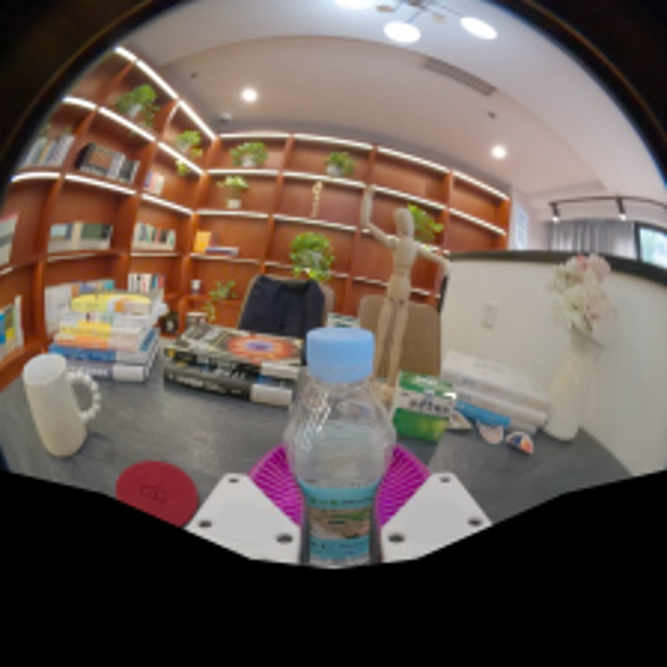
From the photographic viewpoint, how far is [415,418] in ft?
1.106

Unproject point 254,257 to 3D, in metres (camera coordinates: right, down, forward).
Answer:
(-0.762, -0.704, 2.313)

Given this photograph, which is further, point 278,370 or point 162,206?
point 162,206

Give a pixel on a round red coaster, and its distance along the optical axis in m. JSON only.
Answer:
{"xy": [159, 489], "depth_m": 0.160}

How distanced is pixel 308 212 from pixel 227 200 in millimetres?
822

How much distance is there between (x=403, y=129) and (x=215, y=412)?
2.492m

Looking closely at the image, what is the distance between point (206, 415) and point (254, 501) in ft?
0.901

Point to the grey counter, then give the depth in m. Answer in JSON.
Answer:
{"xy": [195, 448], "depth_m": 0.239}

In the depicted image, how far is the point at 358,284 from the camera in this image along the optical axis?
2.389 m

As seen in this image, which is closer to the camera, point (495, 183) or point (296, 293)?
point (296, 293)

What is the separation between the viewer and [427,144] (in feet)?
6.070

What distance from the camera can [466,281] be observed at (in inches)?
42.75

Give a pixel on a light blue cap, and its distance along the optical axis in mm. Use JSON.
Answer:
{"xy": [340, 355], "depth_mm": 94}

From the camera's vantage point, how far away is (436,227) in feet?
6.851

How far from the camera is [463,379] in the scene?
42.1 centimetres

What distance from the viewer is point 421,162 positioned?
200.2 cm

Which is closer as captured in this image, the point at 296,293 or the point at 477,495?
the point at 477,495

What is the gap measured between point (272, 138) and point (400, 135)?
1214mm

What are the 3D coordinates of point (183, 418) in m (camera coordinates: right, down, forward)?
(-0.197, 0.112, 0.281)

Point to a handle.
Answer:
[96, 397]

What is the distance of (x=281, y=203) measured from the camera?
7.182ft
